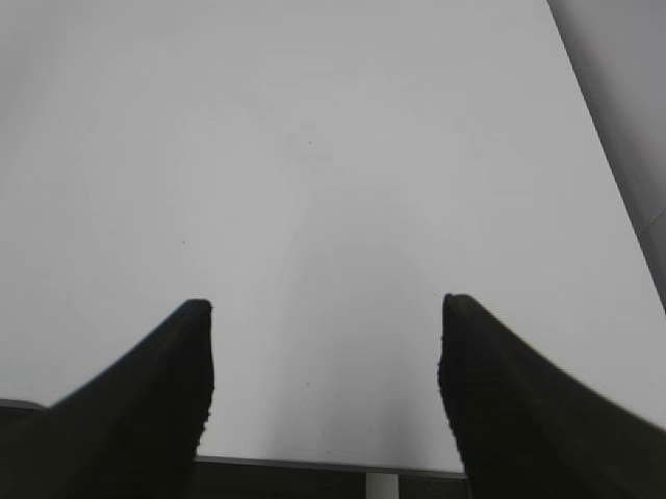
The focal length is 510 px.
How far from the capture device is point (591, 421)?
0.071 meters

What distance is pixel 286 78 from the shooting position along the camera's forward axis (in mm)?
515

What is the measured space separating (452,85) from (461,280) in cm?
23.3

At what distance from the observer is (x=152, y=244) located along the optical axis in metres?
0.388

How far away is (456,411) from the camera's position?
0.110 m

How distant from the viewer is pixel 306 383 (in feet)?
1.103

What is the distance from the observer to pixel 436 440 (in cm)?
32.2

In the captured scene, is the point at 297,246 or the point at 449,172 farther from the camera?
the point at 449,172

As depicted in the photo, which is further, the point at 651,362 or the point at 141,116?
the point at 141,116

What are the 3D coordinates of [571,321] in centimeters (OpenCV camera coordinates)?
(17.4, 6.7, 37.8)

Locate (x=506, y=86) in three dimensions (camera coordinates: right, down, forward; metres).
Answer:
(0.178, -0.150, 0.534)

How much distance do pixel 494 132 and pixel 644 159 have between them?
0.152 m

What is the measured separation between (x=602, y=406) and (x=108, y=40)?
57.1 centimetres

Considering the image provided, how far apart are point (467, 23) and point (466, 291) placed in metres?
0.361

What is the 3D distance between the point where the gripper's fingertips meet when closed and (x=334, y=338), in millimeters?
240

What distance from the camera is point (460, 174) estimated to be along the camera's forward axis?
0.456 meters

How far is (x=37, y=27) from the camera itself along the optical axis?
53.0 centimetres

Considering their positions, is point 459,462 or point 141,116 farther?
point 141,116

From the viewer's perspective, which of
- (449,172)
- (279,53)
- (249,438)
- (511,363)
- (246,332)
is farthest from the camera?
(279,53)

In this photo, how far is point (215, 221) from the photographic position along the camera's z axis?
1.330ft

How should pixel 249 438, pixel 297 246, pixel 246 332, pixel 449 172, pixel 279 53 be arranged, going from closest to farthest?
1. pixel 249 438
2. pixel 246 332
3. pixel 297 246
4. pixel 449 172
5. pixel 279 53

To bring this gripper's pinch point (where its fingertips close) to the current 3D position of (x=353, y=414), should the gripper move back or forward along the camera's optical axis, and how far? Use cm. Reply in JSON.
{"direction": "forward", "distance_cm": 20.6}

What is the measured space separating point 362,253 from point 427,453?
0.150 meters

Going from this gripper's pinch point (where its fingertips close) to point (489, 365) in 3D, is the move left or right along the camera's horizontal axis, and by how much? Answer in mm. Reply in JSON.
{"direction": "right", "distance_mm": 29}

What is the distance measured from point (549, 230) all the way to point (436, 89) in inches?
7.42

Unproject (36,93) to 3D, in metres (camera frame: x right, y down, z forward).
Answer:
(-0.275, -0.127, 0.474)

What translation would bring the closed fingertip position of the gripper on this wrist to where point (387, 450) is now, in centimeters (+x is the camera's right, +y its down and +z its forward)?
(3.3, 11.0, 19.5)
